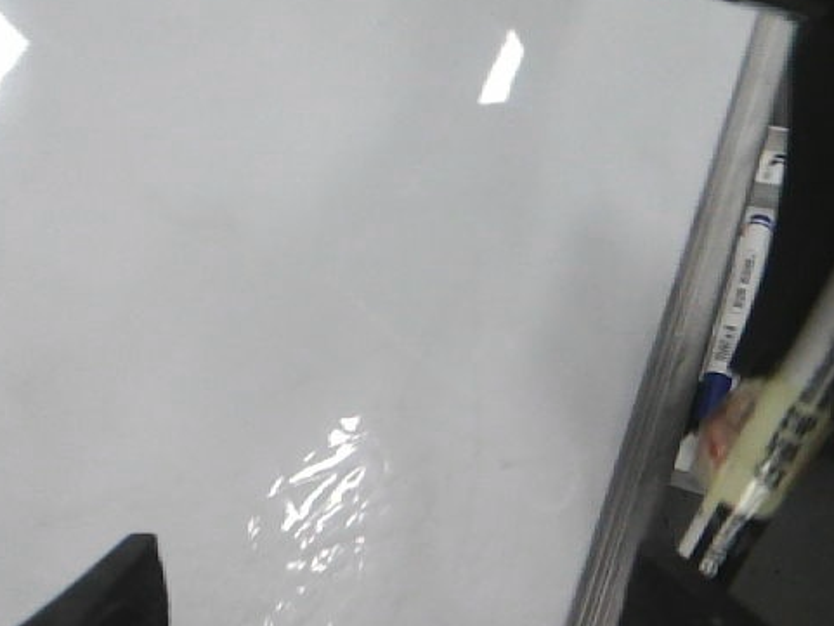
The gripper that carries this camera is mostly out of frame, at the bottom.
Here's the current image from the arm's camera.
lateral move to align with the board at pixel column 274, row 286 (cm): left: 3.4
the board at pixel column 274, row 286 along-axis offset from the fingertips (cm): 15.7
the rail at pixel column 671, row 410 horizontal side vs hand: right
approach-axis distance from the fingertips to the rail at pixel column 671, row 410 (cm): 18.0
